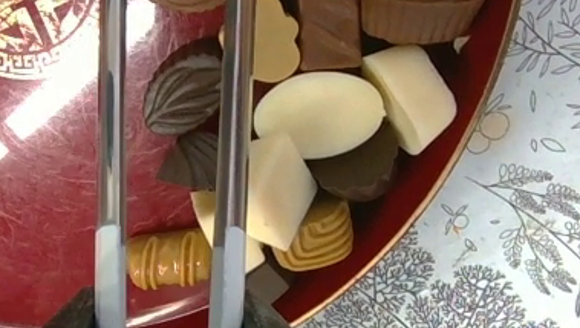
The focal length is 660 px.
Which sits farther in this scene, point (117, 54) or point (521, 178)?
point (521, 178)

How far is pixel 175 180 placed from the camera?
8.45 inches

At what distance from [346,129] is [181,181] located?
5.5 centimetres

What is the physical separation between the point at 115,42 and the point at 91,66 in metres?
0.09

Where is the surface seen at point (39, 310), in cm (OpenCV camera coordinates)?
(-10.1, 5.9, 25.1)

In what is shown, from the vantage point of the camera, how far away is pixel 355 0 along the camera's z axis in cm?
20.7

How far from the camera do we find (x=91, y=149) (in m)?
0.23

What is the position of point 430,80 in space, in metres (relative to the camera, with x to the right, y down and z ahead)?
(0.040, -0.024, 0.208)

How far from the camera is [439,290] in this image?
26.5 centimetres

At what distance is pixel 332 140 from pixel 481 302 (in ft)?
0.33

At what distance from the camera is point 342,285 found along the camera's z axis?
227mm

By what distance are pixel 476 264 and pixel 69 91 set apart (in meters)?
0.16

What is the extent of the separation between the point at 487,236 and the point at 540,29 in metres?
0.07

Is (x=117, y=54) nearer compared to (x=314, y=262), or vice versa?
(x=117, y=54)

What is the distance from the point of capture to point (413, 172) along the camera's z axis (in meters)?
0.22

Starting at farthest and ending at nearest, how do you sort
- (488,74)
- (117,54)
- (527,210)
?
1. (527,210)
2. (488,74)
3. (117,54)

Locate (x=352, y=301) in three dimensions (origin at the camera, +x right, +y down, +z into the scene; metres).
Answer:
(0.024, 0.054, 0.264)

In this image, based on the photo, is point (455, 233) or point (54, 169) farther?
point (455, 233)

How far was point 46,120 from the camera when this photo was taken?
8.85 inches

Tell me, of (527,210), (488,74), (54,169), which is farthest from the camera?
(527,210)

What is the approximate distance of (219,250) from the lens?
125 mm

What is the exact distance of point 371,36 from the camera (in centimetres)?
21.5

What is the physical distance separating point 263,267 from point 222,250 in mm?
105
